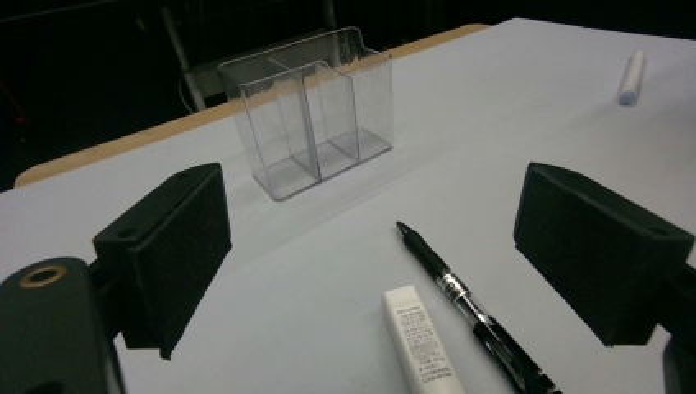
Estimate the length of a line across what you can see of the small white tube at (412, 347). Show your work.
Physical span ≈ 1.9 cm
Opposite edges: (400, 354), (437, 336)
Span in the image = sqrt((437 - 400)^2 + (354 - 336)^2) = 41 px
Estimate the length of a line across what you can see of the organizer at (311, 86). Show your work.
Physical span ≈ 11.7 cm
Opposite edges: (297, 42), (340, 172)
Span in the image = sqrt((340 - 297)^2 + (172 - 42)^2) = 137 px
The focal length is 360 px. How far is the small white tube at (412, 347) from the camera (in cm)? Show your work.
Depth = focal length * physical span / span in the image = 360 * 1.9 / 41 = 16.7 cm
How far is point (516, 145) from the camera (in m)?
0.32
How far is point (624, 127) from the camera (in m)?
0.33
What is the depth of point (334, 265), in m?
0.24
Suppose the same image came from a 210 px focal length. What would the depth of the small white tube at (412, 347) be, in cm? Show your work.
Depth = focal length * physical span / span in the image = 210 * 1.9 / 41 = 9.7 cm
